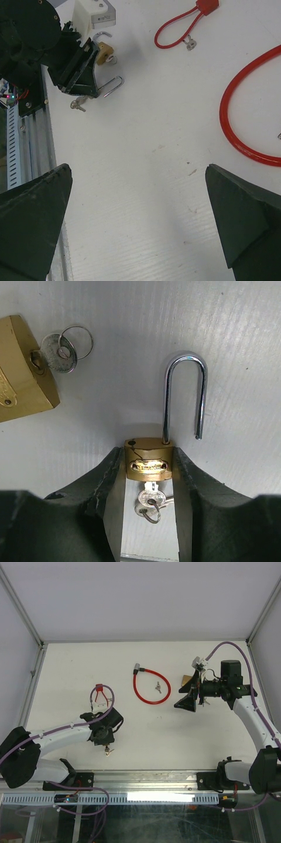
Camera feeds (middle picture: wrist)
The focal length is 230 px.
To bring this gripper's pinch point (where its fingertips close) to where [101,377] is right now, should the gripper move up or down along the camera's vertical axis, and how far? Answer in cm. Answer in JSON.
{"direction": "up", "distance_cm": 4.4}

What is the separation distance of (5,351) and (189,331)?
0.089 meters

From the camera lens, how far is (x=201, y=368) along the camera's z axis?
124 millimetres

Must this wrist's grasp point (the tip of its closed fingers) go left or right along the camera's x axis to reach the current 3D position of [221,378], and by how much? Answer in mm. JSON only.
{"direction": "right", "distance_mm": 38}

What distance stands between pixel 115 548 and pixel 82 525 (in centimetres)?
3.1

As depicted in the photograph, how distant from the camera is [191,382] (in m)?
0.128

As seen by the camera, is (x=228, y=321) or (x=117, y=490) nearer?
(x=117, y=490)

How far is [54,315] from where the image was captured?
0.116 metres

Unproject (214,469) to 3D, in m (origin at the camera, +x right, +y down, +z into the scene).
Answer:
(0.051, 0.033, 0.156)

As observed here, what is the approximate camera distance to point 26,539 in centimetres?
3.2

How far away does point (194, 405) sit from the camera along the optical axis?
0.442 feet

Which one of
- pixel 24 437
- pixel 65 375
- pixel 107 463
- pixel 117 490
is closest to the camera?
pixel 117 490

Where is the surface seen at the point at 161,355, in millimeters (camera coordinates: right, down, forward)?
(11, -35, 122)

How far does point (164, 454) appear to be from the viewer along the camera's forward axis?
0.447ft

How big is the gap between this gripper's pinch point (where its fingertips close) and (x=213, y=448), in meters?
0.041

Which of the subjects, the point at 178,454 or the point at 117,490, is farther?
the point at 178,454

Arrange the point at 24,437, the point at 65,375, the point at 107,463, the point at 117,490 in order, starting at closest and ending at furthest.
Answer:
the point at 117,490 → the point at 107,463 → the point at 65,375 → the point at 24,437

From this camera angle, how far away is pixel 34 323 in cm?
11.9

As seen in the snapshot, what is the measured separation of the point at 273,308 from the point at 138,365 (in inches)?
2.84

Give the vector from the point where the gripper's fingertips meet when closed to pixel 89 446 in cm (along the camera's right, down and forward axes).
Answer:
(-4.0, -0.3, 0.4)

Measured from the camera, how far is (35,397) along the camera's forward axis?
121 mm

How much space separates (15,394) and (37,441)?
1.69 inches

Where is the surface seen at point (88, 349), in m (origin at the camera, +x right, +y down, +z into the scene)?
(-0.028, -0.038, 0.123)

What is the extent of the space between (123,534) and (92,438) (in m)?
0.078

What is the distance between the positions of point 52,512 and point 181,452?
9.6 centimetres

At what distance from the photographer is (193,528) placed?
0.052 metres
